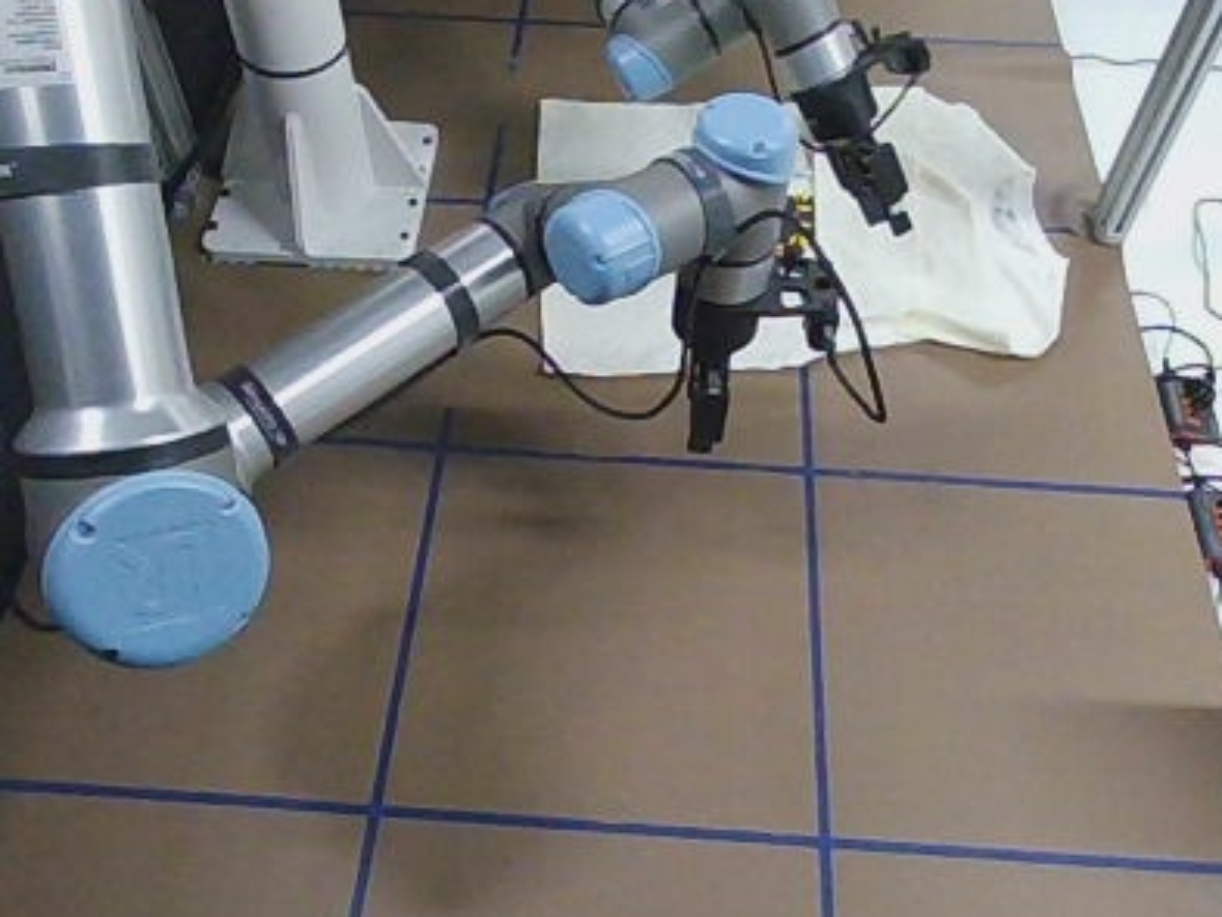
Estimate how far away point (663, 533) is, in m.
1.189
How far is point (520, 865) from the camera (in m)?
0.995
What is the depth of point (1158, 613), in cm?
113.8
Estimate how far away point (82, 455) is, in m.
0.604
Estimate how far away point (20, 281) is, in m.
0.603
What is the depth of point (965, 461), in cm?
124.7
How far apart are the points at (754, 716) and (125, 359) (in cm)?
67.1
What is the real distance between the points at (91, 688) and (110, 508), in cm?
57.1
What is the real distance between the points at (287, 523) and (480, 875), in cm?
42.3
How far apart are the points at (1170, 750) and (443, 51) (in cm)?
130.1
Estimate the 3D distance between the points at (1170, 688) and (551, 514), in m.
0.623
